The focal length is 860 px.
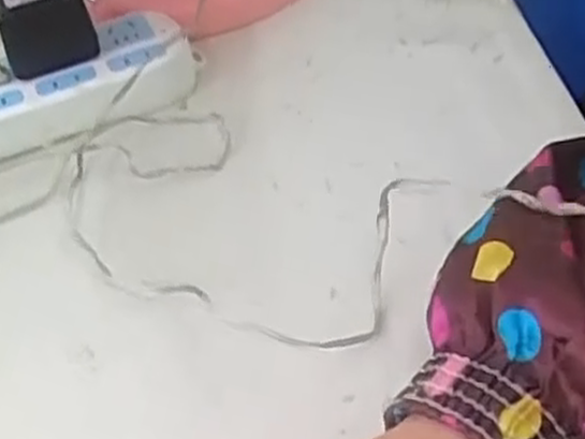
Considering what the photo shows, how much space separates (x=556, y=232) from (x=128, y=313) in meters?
0.186

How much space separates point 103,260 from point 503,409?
214 mm

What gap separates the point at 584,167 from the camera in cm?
35.8

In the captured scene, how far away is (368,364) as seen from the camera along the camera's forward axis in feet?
1.120

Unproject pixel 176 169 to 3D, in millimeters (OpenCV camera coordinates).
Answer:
(-60, -26, 445)

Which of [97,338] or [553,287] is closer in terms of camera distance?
[553,287]

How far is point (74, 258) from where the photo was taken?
402 millimetres

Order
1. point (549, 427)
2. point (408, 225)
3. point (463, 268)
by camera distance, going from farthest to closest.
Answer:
point (408, 225) → point (463, 268) → point (549, 427)

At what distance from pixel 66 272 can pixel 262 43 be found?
206 millimetres

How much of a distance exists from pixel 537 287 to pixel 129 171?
9.16 inches

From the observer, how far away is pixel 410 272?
1.253 feet

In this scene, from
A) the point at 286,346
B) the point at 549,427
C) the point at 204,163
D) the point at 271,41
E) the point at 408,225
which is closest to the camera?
the point at 549,427

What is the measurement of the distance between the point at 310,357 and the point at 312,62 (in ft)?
0.696

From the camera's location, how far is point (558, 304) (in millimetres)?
264

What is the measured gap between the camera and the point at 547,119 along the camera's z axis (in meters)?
0.453

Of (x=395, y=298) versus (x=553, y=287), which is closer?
(x=553, y=287)

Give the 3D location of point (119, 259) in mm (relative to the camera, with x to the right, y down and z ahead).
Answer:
(-81, 18, 400)

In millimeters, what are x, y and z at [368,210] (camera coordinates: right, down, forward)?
(37, -4, 416)

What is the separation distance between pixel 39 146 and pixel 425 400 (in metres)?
0.302

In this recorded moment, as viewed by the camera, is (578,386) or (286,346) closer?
(578,386)

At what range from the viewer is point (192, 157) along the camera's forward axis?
451mm

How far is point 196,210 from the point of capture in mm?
425

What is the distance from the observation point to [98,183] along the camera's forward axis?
435 millimetres
